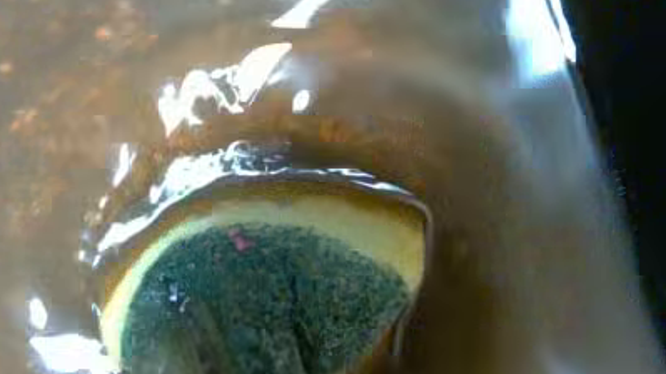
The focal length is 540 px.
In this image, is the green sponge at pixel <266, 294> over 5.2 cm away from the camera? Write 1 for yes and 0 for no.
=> 1
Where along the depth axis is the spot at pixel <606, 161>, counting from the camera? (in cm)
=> Around 10.0 cm.
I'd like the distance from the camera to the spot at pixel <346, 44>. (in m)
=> Around 0.097 m.
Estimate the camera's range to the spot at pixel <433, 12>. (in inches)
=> Around 3.8 in.
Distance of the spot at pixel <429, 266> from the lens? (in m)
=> Around 0.098 m.
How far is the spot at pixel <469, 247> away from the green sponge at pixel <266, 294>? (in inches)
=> Around 1.4 in.
